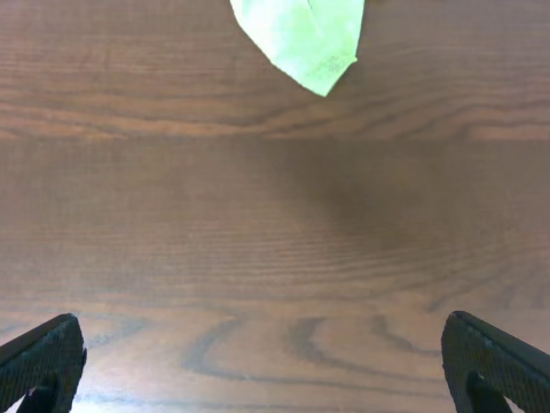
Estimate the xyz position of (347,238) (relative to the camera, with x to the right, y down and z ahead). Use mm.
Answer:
(71, 31, 367)

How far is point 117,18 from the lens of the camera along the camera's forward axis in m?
0.407

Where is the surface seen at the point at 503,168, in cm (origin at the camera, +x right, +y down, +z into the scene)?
(24.6, -4.2, 41.1)

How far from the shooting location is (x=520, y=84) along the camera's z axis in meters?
0.447

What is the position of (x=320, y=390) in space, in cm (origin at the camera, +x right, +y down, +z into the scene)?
(3.9, 16.0, 32.5)

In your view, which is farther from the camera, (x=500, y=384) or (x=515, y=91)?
(x=515, y=91)

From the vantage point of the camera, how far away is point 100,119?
0.371m

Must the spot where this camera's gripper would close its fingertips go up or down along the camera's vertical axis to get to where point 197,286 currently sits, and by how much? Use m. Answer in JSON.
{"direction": "down", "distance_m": 0.038}

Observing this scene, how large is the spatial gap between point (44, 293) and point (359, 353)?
0.287 m

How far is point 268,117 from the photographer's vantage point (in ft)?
1.294

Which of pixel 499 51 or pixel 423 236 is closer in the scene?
pixel 423 236

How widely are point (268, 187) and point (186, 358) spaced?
175 mm

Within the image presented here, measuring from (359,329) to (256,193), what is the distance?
0.160 meters

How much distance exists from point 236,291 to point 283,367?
7.7cm

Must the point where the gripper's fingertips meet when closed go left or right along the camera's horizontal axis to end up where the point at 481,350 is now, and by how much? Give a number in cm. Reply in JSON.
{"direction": "right", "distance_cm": 4.9}

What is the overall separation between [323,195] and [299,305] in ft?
0.362

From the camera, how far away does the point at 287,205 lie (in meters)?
0.369

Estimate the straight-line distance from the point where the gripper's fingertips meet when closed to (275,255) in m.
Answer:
0.260

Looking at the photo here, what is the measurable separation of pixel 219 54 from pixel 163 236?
21.2cm

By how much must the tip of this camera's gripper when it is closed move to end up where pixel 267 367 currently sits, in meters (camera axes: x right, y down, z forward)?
(-0.002, 0.106, 0.230)

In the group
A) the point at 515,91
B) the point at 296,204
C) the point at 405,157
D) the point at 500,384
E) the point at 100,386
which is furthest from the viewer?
the point at 515,91

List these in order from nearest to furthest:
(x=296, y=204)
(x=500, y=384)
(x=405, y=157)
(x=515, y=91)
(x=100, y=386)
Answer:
(x=500, y=384) < (x=100, y=386) < (x=296, y=204) < (x=405, y=157) < (x=515, y=91)

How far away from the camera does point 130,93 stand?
0.383m

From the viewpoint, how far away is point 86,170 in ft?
1.164

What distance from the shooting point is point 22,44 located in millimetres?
384

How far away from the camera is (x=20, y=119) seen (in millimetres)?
361

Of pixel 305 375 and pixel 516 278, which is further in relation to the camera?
pixel 516 278
